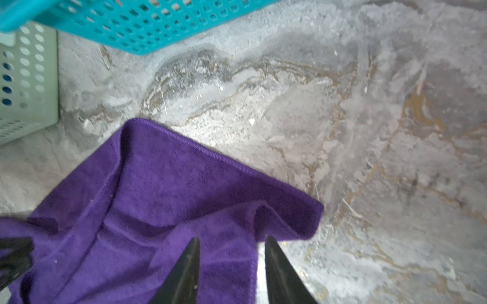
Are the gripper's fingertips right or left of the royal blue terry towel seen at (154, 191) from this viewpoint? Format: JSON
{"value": "right"}
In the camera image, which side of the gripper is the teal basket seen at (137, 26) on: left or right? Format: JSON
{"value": "left"}
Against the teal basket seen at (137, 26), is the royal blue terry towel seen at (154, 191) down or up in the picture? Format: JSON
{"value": "down"}
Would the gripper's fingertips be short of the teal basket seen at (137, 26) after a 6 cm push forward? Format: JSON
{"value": true}
